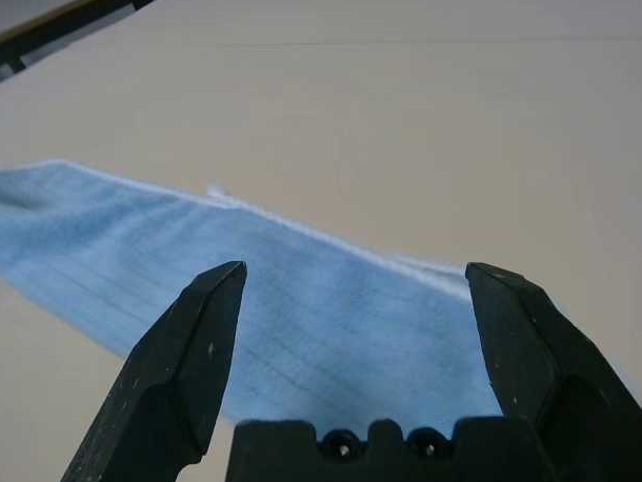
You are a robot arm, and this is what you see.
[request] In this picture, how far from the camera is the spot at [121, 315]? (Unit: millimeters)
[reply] 225 mm
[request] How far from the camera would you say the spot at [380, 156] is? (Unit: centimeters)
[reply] 30.4 cm
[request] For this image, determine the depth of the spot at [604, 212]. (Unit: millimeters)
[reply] 230 mm
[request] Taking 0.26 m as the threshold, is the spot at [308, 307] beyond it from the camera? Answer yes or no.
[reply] no
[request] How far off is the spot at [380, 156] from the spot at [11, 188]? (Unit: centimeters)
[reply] 31.8 cm
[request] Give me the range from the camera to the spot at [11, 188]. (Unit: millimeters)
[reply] 350 mm
